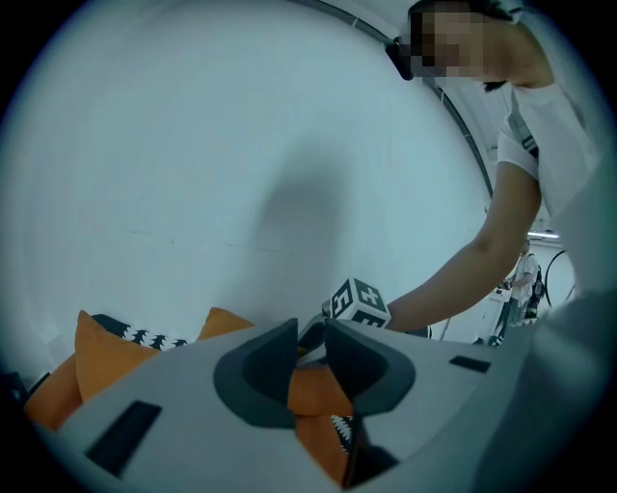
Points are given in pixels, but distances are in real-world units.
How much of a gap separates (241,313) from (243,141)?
1.544 ft

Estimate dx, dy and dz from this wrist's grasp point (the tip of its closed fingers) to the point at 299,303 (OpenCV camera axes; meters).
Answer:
(-0.038, 0.116, 0.304)

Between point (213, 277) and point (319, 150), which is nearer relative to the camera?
point (213, 277)

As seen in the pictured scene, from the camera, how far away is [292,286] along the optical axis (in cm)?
40.2

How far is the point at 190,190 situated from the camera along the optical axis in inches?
11.36

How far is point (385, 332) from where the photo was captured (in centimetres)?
7.2

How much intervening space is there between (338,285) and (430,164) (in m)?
0.85

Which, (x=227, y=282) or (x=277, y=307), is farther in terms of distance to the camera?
(x=277, y=307)

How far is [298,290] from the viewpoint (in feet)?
1.34

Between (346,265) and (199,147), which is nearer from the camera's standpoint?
(199,147)

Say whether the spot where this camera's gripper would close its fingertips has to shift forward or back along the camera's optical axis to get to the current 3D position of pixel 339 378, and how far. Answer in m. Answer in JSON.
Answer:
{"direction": "back", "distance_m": 0.031}

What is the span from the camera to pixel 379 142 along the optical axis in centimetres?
47.4

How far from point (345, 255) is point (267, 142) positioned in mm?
409

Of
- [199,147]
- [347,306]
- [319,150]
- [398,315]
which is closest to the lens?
[347,306]

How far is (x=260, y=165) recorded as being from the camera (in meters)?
0.35

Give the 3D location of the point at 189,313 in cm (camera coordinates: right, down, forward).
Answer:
(-32.4, 18.1, 30.6)

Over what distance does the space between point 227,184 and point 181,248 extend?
19.9cm

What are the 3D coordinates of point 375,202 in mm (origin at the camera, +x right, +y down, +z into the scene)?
(234, -157, 480)

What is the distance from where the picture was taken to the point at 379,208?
0.49 metres

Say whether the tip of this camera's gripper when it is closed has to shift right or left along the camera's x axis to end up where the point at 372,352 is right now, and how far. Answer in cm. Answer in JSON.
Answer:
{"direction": "right", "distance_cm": 2.1}

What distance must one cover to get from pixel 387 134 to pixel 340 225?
0.48 meters

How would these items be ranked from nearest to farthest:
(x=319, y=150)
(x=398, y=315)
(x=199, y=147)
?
(x=398, y=315), (x=199, y=147), (x=319, y=150)

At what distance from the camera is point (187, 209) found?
0.29m

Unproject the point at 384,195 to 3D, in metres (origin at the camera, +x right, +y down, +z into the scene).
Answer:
(0.279, -0.190, 0.493)

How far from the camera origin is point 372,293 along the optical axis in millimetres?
211

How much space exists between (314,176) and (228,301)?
1.393ft

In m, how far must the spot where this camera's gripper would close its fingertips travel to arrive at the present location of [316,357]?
0.17
